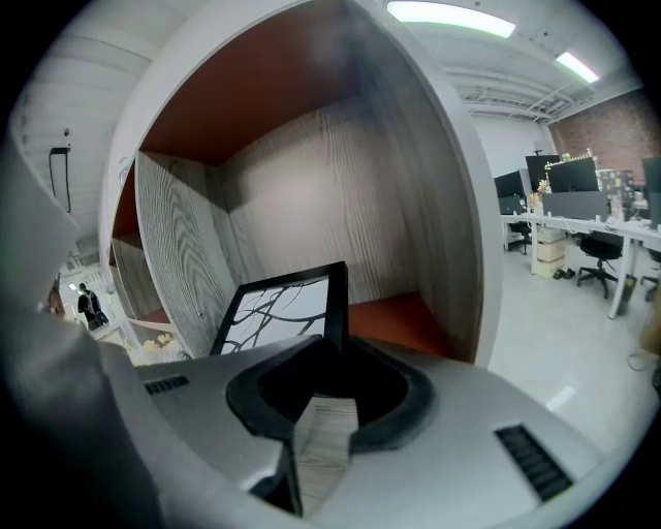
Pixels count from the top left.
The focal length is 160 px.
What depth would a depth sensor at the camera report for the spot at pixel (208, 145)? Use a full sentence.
The range from the camera to the spot at pixel (208, 145) is 0.143 meters.
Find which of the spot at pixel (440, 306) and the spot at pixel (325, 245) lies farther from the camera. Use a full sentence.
In this photo, of the spot at pixel (440, 306) and the spot at pixel (325, 245), the more distant one is the spot at pixel (325, 245).
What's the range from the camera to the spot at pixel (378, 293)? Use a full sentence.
The scene depth at the spot at pixel (378, 293) is 0.194 meters.
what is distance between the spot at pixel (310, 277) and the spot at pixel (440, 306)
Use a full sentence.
The estimated distance from the spot at pixel (440, 306) to the spot at pixel (310, 277) is 0.114 meters.
